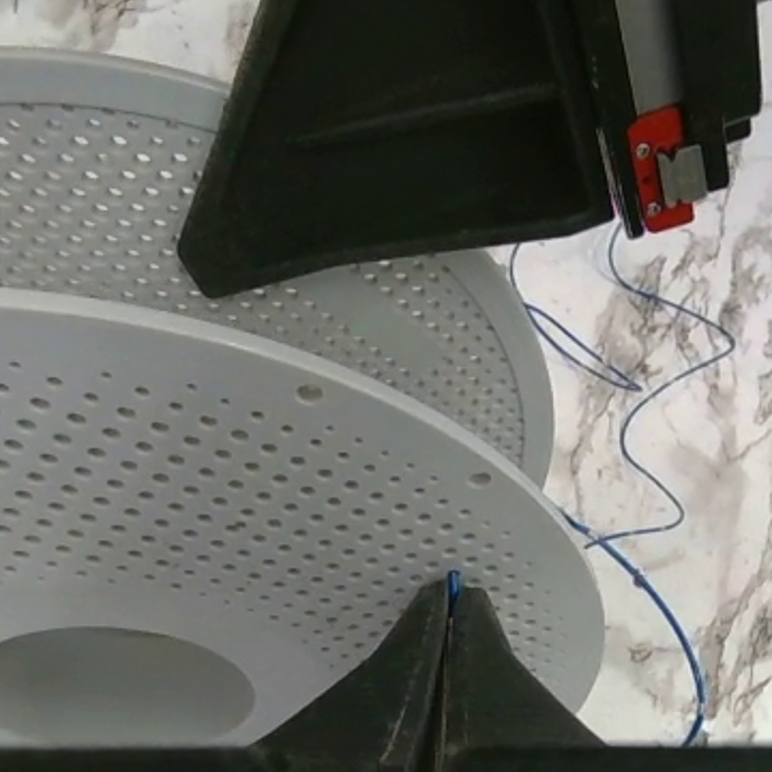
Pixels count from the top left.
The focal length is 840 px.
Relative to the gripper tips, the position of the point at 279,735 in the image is lower.
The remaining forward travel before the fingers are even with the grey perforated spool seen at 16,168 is 5.5 centimeters.
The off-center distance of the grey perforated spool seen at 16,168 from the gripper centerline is 7.6 centimeters left.
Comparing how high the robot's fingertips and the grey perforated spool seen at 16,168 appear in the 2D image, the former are lower.
